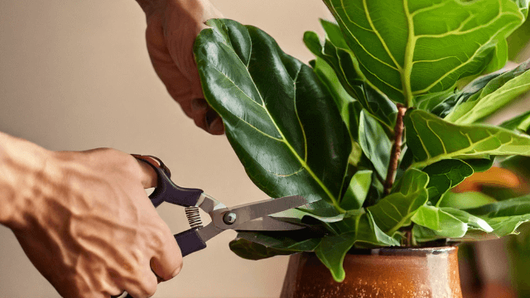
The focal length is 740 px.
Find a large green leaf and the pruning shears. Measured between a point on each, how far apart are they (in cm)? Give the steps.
Large green leaf: pixel (272, 112), depth ≈ 47.6 cm
Pruning shears: pixel (197, 228), depth ≈ 49.6 cm
Offset across the image ≈ 9.1 cm
Depth offset = 49.6 - 47.6 = 2.0 cm
Distance = √(offset across the image² + depth offset²) = √(9.1² + 2.0²) = 9.3 cm
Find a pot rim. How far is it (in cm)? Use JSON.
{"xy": [405, 250], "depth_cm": 45.0}
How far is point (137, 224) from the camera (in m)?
0.450
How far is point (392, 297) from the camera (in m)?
0.452
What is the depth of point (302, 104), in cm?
48.9
